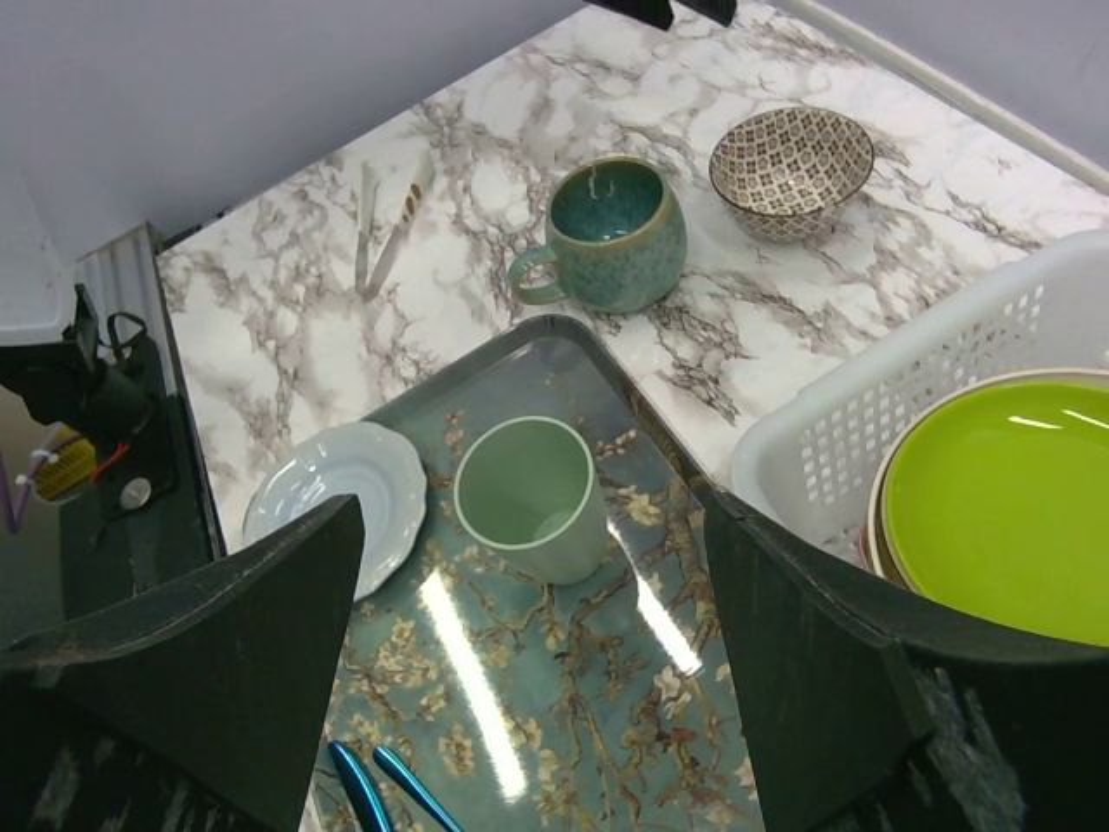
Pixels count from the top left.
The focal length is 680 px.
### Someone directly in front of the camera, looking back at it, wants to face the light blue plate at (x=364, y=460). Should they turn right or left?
right

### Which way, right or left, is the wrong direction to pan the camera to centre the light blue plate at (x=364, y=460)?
right

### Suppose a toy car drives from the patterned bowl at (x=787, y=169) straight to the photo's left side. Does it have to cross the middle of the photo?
yes

